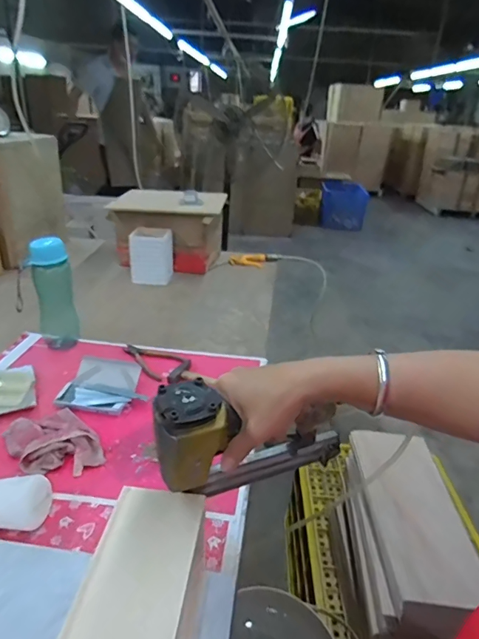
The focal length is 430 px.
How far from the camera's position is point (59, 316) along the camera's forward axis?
0.934m

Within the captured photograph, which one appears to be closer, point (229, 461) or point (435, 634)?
point (229, 461)

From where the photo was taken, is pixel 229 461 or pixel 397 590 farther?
pixel 397 590

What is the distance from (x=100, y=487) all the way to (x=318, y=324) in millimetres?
2243

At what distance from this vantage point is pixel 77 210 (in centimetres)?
255.0

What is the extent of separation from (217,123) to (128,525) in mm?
2083

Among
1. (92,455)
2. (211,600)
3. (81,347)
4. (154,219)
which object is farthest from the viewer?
(154,219)

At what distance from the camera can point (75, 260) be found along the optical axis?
1.532 metres

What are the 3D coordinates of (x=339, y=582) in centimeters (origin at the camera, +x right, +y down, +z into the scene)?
(20.8, 54.7, 88.9)

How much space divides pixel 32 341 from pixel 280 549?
911 mm

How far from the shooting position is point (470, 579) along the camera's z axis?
24.00 inches

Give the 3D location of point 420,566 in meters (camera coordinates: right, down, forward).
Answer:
(0.255, 0.349, 0.604)

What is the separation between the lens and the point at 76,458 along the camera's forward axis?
2.133 ft

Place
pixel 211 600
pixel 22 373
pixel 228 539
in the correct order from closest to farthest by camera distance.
1. pixel 211 600
2. pixel 228 539
3. pixel 22 373

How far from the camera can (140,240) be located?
1.252 metres

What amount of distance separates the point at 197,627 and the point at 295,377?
0.284 m

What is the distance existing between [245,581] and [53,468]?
0.787 m

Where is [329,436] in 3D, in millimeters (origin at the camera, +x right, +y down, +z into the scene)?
(113, 148, 540)

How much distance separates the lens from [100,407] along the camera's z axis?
2.536ft

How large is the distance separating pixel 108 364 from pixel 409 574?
2.017 ft

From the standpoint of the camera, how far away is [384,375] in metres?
0.391

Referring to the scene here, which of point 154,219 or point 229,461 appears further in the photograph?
point 154,219

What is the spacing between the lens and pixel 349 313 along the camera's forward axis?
2.683 metres
